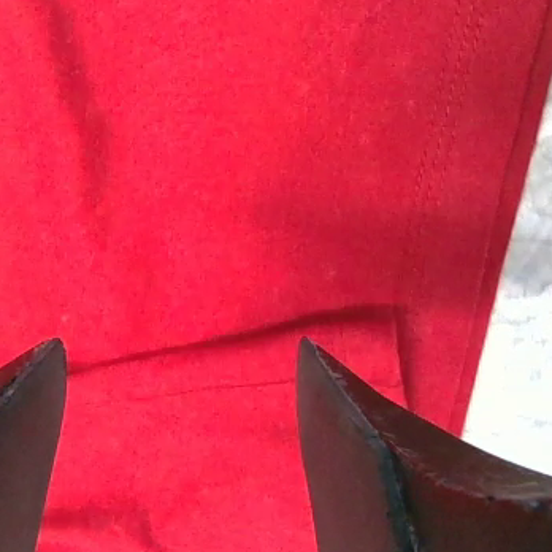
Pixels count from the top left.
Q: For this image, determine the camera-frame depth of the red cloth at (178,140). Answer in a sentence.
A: The red cloth lies at roughly 201 millimetres from the camera.
